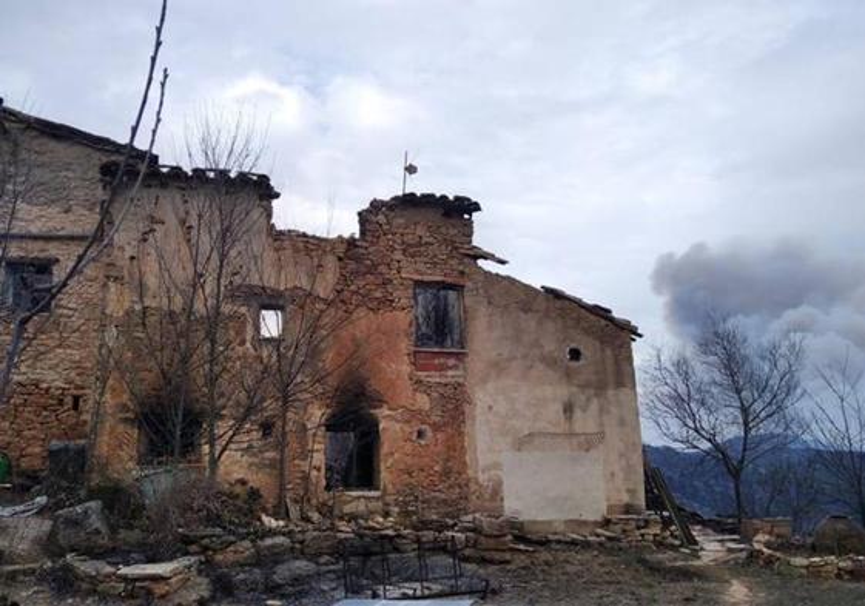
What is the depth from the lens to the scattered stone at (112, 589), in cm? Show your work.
Edge pixels: (97, 589), (124, 589)
Physical span parallel to the image plane ≈ 34.4 cm
Span in the image = 124 - 97 = 27 px
Focal length ≈ 750 px
Distance from the camera = focal length × physical span / span in the image = 750 × 34.4 / 27 = 955.6 cm
